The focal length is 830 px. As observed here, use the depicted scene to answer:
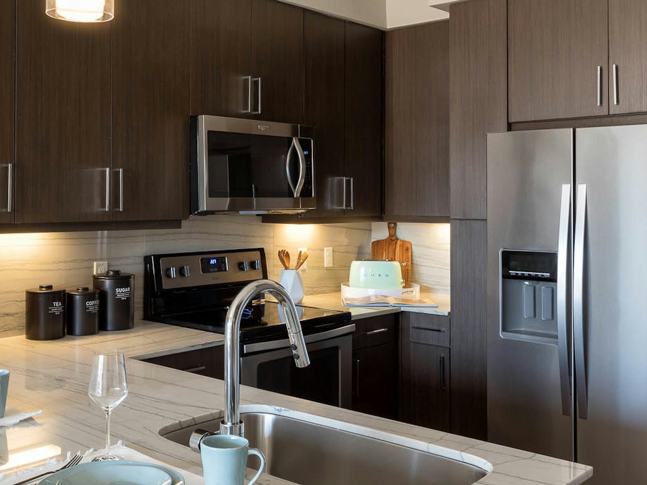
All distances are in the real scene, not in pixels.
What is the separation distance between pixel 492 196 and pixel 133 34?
4.72 feet

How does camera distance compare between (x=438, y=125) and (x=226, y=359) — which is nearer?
(x=226, y=359)

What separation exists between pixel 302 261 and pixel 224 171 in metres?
0.95

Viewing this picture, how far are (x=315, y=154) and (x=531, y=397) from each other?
1360mm

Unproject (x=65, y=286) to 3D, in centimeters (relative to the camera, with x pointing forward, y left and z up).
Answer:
(311, 99, -17)

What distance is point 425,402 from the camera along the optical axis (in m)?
3.61

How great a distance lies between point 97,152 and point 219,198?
1.80ft

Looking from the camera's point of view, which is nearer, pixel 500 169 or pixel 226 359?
pixel 226 359

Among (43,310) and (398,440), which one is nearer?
(398,440)

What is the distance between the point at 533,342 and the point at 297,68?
58.9 inches

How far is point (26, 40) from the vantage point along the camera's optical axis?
2.58 m

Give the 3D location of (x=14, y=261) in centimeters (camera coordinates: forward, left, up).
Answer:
(293, 112, -7)

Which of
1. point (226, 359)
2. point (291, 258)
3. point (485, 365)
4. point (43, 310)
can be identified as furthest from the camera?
point (291, 258)

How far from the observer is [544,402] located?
10.1 ft

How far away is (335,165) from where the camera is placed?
3.76 meters

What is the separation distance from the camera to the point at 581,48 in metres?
3.11

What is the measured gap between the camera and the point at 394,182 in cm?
399

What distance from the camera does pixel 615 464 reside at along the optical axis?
2932 mm

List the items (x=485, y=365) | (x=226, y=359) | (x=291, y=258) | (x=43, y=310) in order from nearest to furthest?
(x=226, y=359), (x=43, y=310), (x=485, y=365), (x=291, y=258)

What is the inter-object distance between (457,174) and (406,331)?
0.75 m

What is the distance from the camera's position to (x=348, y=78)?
151 inches

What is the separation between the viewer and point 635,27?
299 centimetres

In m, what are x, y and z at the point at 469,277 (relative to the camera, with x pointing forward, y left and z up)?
(3.38, -0.58, -0.14)
